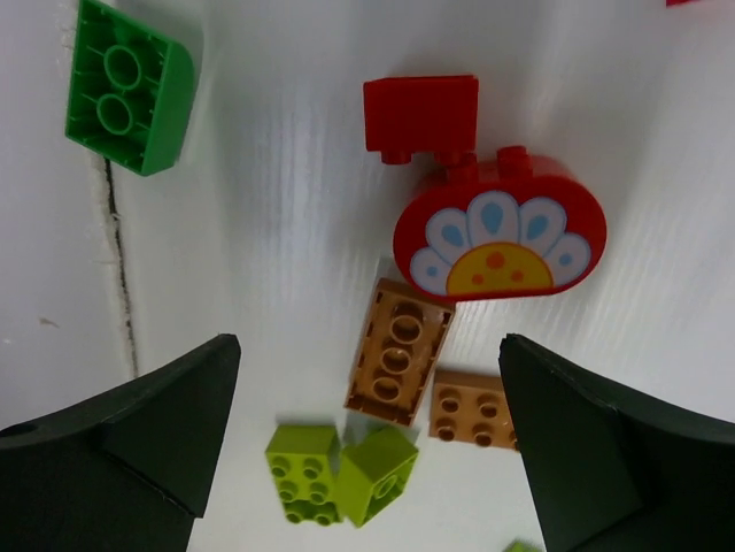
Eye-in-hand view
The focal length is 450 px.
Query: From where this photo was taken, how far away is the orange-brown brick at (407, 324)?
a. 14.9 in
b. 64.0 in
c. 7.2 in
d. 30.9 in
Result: c.
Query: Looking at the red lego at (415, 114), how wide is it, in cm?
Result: 1.9 cm.
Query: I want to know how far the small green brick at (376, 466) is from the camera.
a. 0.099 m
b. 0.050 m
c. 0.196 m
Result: c.
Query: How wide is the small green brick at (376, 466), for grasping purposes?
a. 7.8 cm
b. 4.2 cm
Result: b.
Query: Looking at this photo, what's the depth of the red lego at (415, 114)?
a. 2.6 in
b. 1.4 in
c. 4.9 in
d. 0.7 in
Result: c.
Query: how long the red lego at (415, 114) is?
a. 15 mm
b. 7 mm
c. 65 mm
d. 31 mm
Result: d.
